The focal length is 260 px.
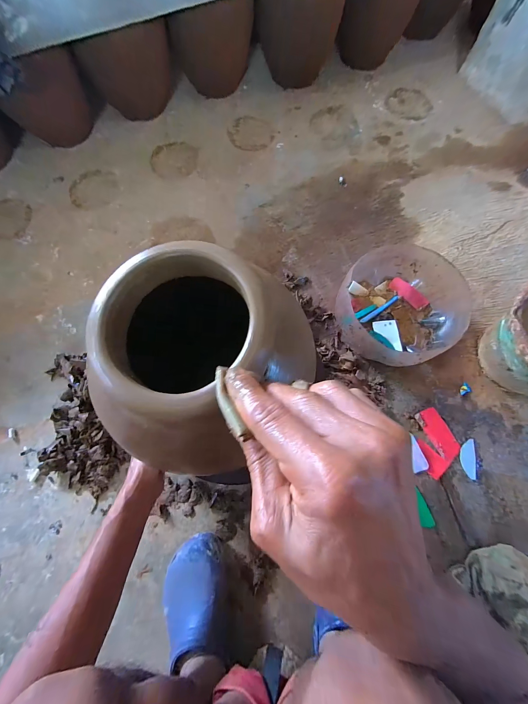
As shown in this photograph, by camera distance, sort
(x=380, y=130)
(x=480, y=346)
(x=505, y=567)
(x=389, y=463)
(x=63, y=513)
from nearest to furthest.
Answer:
(x=389, y=463) → (x=505, y=567) → (x=63, y=513) → (x=480, y=346) → (x=380, y=130)

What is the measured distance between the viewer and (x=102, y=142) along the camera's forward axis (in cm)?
77.4

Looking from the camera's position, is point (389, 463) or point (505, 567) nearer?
point (389, 463)

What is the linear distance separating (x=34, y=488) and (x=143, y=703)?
1.711ft

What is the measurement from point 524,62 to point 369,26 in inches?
17.09

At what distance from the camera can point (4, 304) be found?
0.643m

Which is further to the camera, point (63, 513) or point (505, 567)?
point (63, 513)

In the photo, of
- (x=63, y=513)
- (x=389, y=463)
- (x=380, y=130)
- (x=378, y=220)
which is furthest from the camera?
(x=380, y=130)

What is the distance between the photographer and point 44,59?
24.90 inches

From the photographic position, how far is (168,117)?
817 mm

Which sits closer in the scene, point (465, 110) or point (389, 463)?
point (389, 463)

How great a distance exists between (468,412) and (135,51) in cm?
119.6

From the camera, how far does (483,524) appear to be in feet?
1.650

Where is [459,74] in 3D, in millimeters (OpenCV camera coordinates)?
(623, -883, 834)

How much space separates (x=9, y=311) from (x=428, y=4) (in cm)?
159.1

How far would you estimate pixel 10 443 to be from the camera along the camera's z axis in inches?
22.07

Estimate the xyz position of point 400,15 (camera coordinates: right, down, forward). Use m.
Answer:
(0.392, -0.966, 0.752)

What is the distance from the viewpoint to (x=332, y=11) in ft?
2.380

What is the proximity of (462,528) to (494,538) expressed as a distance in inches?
2.49

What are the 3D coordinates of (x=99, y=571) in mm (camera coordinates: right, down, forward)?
(-205, 272, 325)

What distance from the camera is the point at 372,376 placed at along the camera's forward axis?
58.3cm

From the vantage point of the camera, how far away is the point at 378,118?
80.4 cm

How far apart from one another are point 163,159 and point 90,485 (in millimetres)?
869
